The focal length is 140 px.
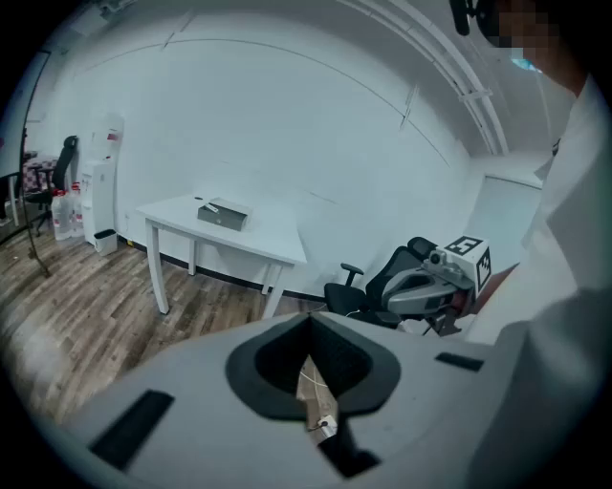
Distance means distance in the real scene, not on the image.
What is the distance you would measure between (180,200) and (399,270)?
173.4cm

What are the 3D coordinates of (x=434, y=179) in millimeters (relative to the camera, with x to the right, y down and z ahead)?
(1371, -701, 1173)

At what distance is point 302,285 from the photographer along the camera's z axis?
4.703ft

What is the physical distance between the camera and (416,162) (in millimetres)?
1085

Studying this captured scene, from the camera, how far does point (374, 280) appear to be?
1.225 m

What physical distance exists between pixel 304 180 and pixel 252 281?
102.0cm

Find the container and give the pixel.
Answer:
(222,213)

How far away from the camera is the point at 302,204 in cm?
111.8

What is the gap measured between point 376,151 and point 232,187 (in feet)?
3.909

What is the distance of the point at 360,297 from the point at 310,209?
892mm

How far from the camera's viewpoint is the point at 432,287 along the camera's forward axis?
16.4cm

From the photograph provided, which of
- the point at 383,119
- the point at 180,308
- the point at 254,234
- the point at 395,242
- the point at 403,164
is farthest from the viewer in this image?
the point at 395,242

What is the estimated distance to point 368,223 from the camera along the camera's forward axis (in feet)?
4.165

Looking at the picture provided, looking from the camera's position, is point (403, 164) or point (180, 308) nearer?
point (180, 308)

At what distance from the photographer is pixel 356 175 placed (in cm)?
108.2

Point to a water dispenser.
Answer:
(103, 181)

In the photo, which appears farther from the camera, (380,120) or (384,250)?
(384,250)

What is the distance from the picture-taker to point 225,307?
1040 mm

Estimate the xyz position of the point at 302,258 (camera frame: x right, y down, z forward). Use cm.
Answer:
(-2.1, 6.8, 68.3)
